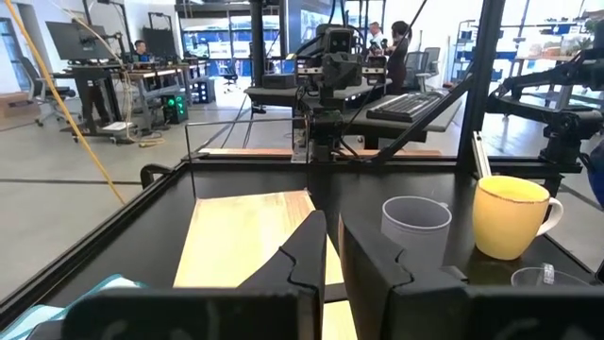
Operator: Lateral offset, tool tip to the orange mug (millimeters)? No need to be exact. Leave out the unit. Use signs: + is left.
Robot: -263
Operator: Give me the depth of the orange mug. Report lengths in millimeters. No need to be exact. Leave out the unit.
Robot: 399
